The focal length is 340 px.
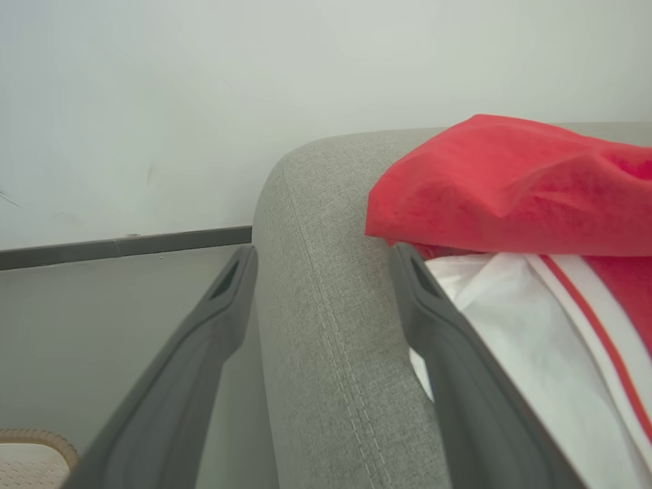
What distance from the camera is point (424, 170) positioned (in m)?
0.193

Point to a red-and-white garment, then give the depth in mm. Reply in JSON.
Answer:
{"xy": [550, 183], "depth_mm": 125}

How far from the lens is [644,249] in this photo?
11.0cm

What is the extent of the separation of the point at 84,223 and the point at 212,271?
28.2 cm

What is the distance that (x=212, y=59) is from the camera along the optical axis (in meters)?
0.557

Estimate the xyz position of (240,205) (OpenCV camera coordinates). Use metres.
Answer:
(-0.193, -0.088, 0.746)

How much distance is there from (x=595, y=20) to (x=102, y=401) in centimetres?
112.5

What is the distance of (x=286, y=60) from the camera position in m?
0.589

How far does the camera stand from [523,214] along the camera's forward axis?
0.132 metres

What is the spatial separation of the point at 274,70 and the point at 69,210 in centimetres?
49.2

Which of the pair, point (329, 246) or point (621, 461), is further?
point (329, 246)

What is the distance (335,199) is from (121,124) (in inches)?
19.45

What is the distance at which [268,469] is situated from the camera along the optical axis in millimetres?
434

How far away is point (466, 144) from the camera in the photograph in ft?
0.702

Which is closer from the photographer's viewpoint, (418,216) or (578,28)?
(418,216)

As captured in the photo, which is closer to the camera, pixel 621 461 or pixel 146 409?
pixel 146 409

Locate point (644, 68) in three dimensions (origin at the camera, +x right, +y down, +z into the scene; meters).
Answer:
(0.714, -0.395, 0.779)

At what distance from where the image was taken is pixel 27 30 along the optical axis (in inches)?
18.33
